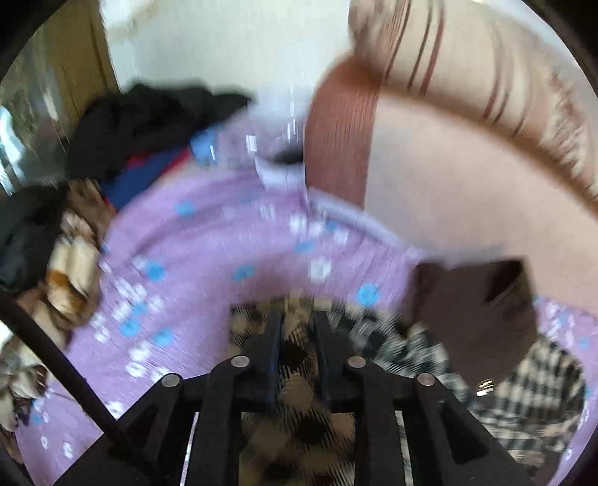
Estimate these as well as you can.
Q1. Work out how far point (209, 326) is from the camera's viewpoint. Give it in centimetres.
A1. 20.3 cm, roughly.

Q2. Answer this for the image: the sheet seen at (224, 239) closer to the camera than point (443, 404)?
A2. no

Q3. What's the z-distance of point (225, 155) from the camera (centimetres)?
A3. Roughly 32.6 cm from the viewpoint.

Q4. Point (401, 292) is how far from the camera (centimetres)?
A4. Depth: 22.0 cm.

Q5. From this vantage point, how far off is point (338, 233) (centimetres)?
A5. 27.7 cm or so.

Q6. Could you work out the distance between the sheet seen at (224, 239) and point (338, 233) (centimetres)?
A6. I get 13.7 cm.

Q7. distance from camera to point (372, 264) (centimetres)?
A7. 24.5 cm.

